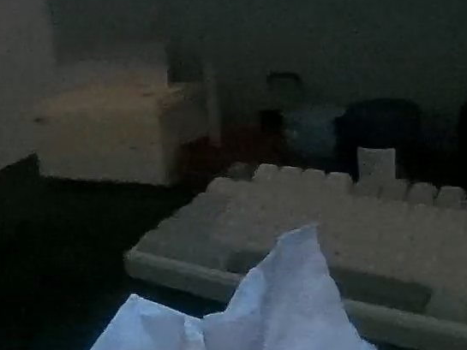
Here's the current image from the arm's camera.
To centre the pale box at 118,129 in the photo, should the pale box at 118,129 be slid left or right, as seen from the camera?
Right
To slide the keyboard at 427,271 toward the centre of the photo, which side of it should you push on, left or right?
Right
